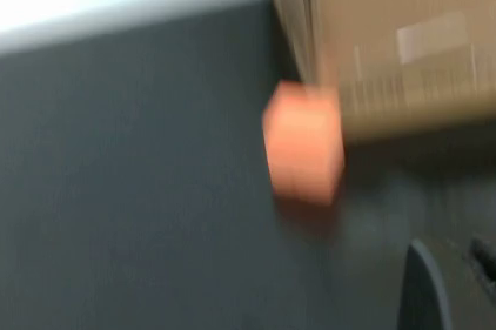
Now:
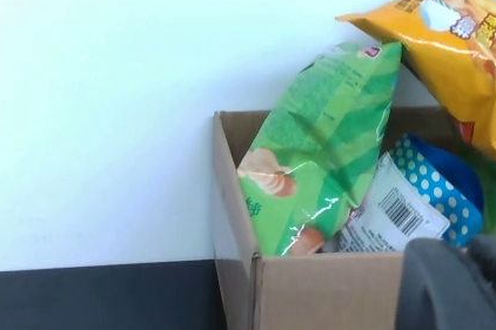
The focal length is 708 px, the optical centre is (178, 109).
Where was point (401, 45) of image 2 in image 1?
out of view
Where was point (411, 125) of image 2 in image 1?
out of view
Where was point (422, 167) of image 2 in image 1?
out of view
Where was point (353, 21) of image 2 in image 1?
out of view
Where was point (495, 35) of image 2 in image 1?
out of view
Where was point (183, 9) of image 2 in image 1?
out of view
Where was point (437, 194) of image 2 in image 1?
out of view
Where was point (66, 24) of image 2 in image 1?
out of view
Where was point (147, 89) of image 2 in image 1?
out of view
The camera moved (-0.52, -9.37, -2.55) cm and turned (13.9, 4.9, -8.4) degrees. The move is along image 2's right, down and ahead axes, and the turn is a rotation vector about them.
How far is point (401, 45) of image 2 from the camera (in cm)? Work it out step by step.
Same point in image 1: out of view, so can't triangulate
Estimated depth: about 45.1 cm
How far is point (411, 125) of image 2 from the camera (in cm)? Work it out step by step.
Same point in image 1: out of view, so can't triangulate
Estimated depth: about 56.9 cm
